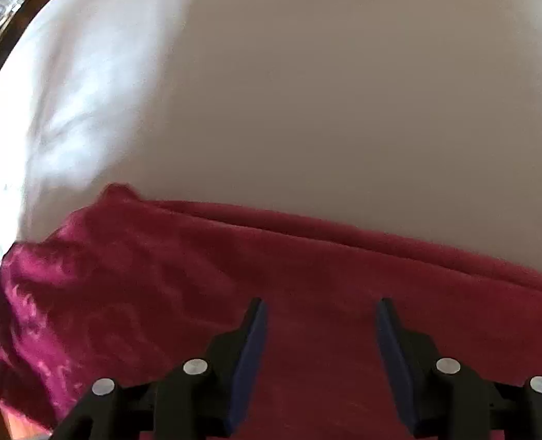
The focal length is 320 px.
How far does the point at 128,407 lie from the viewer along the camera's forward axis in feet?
0.25

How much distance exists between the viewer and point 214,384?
0.278 ft

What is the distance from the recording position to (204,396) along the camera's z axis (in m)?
0.08

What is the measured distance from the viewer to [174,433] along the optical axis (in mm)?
63

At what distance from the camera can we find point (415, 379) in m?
0.07

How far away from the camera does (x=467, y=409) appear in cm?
5.9

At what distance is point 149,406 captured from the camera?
75 mm

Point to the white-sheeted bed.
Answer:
[348, 70]
